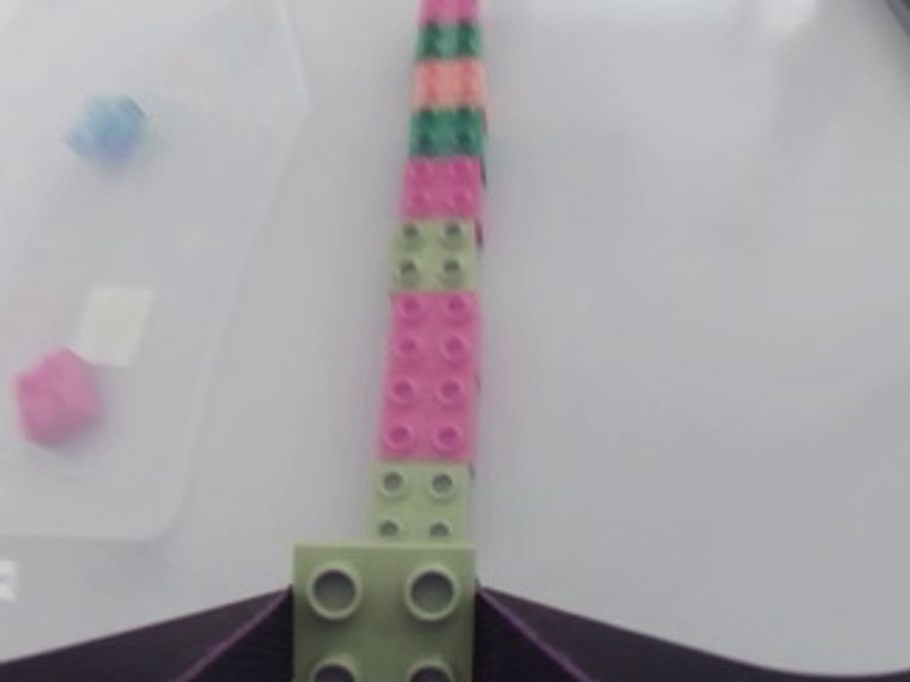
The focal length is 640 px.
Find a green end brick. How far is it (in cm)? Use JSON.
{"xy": [386, 596], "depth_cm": 9.5}
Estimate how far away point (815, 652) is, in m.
0.180
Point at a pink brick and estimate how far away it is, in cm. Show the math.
Position in the image: (436, 324)
Opposite edges: (387, 372), (479, 380)
Size in pixels = √((479 - 387)² + (380 - 372)²) = 92 px
Physical size ≈ 3.2 cm
Depth = focal length · physical size / size in pixels = 640 · 3.2 / 92 = 22.3 cm
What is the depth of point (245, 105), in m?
0.301
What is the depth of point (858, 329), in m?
0.206
